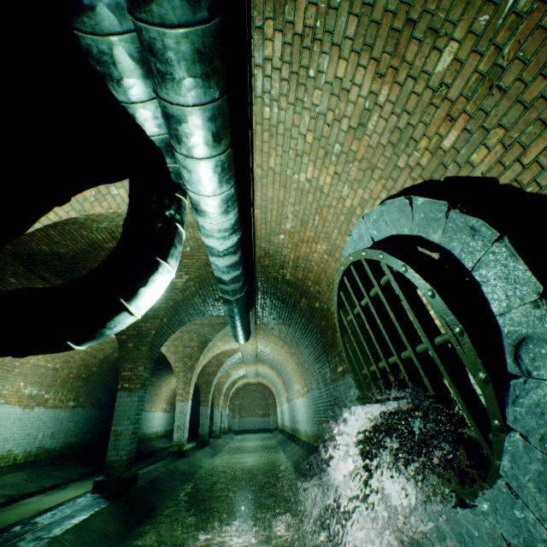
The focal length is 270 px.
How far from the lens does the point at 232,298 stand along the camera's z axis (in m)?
5.72

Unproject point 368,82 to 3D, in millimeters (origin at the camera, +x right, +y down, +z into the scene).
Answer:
(872, -1749, 2504)

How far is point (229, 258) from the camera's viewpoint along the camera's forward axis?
4352 millimetres

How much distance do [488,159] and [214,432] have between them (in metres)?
21.3

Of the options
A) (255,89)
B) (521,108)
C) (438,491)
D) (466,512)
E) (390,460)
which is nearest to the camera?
(521,108)

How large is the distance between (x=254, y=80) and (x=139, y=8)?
1.45 meters

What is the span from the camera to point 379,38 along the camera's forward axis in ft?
7.30

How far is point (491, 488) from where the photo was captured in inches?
72.8

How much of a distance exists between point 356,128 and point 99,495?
7453mm

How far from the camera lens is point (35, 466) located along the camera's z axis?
934 centimetres

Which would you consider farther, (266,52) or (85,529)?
(85,529)

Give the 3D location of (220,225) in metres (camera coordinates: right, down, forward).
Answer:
(-0.68, -0.63, 3.55)

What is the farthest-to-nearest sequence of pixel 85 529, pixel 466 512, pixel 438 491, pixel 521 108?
pixel 85 529 → pixel 438 491 → pixel 466 512 → pixel 521 108

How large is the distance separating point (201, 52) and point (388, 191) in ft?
7.22

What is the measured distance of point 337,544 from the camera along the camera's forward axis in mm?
3451

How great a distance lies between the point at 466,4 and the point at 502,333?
2135mm

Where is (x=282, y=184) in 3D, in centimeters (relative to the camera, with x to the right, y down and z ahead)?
(13, -134, 410)

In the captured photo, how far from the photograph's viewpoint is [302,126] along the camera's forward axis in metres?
3.21

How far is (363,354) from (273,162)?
9.57 feet

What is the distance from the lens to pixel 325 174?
3590mm

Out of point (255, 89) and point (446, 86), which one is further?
point (255, 89)

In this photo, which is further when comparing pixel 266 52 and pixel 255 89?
pixel 255 89

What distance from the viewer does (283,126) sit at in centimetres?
331
